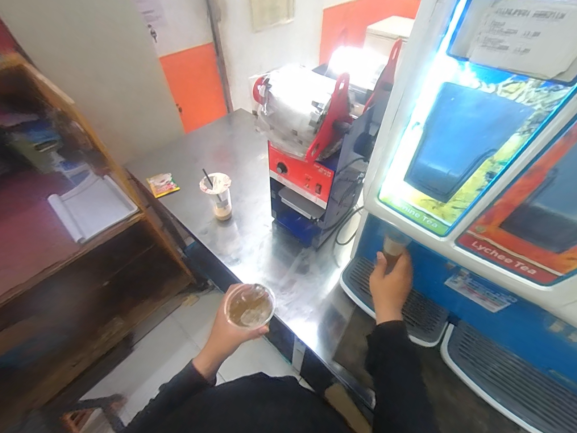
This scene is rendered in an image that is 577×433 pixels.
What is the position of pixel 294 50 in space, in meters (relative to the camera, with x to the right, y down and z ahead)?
(0.042, -1.254, 1.835)

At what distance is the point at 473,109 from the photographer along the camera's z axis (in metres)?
0.269

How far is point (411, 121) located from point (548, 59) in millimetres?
116

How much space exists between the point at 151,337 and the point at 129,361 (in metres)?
0.137

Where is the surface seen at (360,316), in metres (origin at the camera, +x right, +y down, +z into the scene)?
(0.192, 0.267, 0.653)

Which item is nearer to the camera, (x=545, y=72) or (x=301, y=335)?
(x=545, y=72)

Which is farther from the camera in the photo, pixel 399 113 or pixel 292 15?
pixel 292 15

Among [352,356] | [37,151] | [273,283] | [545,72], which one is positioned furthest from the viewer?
[37,151]

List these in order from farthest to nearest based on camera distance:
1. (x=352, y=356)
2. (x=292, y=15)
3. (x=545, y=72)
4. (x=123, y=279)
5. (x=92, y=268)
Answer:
(x=292, y=15) → (x=123, y=279) → (x=92, y=268) → (x=352, y=356) → (x=545, y=72)

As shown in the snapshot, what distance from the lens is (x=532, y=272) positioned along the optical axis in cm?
29.7

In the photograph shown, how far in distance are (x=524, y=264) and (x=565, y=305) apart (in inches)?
2.76

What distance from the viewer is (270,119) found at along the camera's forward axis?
0.471m

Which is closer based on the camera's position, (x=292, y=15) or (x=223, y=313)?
(x=223, y=313)

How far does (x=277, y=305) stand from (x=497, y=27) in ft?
2.091

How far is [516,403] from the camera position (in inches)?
19.09

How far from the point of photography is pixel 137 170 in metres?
1.049

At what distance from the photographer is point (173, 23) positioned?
4.025 ft

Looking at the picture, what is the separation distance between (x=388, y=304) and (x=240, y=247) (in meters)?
0.477

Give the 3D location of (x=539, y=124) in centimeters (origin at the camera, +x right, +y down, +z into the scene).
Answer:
(22.0, -8.1, 21.4)

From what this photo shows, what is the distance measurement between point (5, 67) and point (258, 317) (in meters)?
1.148

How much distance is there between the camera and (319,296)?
0.690m

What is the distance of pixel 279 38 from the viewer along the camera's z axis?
1.688m

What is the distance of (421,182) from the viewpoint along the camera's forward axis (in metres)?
0.323
